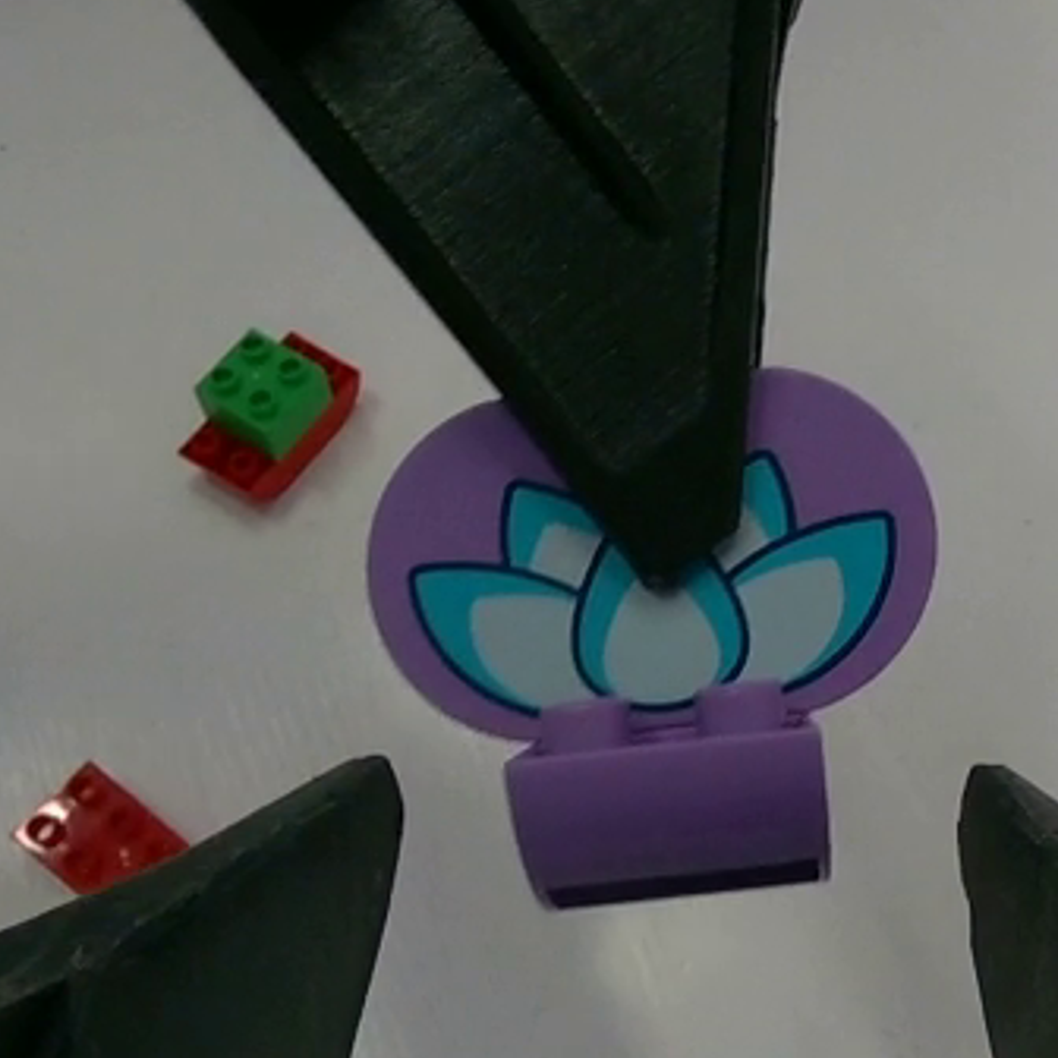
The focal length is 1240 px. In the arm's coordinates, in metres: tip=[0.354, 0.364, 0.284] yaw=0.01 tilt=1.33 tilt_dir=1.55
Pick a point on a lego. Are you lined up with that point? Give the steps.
Lego: pixel (656, 643)
Spot straight below the gripper: (674, 789)
Gap right in the picture ≈ -0.004 m
Gap up in the picture ≈ 0.010 m
Picture right, in the arm's axes = (cos(yaw), sin(yaw)) = (cos(0.01), sin(0.01)) = (1.000, 0.010)
Picture up, in the arm's axes = (-sin(yaw), cos(yaw)) = (-0.010, 1.000)
Move = gap right × picture right + gap up × picture up = -0.004 × (1.000, 0.010) + 0.010 × (-0.010, 1.000) = (-0.004, 0.010) m
Goal = tip + move = (0.354, 0.364) + (-0.004, 0.010) = (0.350, 0.374) m
Length of the move = √((-0.004)² + 0.010²) = 0.011 m
Lined up (within 0.02 m)? 0.011 < 0.02, so yes
